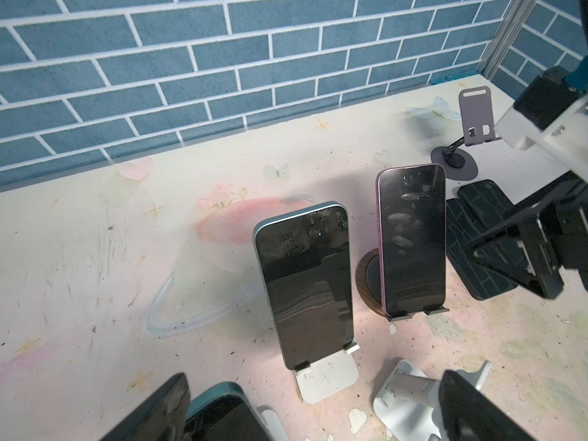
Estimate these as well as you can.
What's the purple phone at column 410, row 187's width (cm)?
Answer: 7.1
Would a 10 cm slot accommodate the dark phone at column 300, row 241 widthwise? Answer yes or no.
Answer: yes
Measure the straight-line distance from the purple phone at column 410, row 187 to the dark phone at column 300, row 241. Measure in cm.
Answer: 13.2
